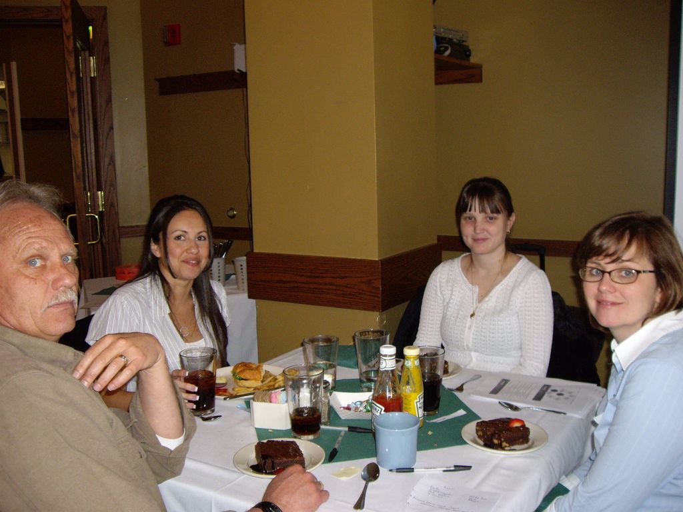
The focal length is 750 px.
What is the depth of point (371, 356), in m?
1.873
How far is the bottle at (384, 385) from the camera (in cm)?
161.8
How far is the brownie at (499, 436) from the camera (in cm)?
155.4
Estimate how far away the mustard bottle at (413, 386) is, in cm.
167.3
